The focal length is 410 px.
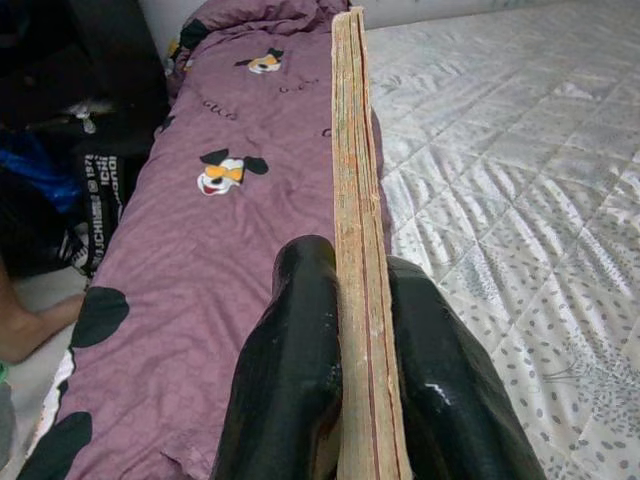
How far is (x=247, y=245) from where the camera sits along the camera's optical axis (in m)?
0.546

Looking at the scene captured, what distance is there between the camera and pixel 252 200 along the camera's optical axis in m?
0.621

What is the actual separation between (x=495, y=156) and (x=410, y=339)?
67.9 cm

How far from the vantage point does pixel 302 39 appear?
108.0cm

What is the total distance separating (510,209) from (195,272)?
0.439m

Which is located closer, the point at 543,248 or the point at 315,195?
the point at 543,248

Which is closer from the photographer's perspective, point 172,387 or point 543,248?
point 172,387

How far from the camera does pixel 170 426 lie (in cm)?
36.7

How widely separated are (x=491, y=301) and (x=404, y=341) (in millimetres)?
440

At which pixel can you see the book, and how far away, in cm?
[350,150], 10.5 cm

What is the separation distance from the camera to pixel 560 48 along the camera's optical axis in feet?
3.104

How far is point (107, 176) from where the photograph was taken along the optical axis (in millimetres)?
991

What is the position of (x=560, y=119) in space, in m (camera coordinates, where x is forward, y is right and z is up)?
(0.725, 0.433, 0.214)

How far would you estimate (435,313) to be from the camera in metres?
0.070

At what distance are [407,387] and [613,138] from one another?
30.99 inches

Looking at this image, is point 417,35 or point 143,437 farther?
point 417,35

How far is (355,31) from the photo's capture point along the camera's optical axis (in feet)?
0.445

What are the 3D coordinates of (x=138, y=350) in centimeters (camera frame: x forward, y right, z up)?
(44.1, -19.7, -12.2)
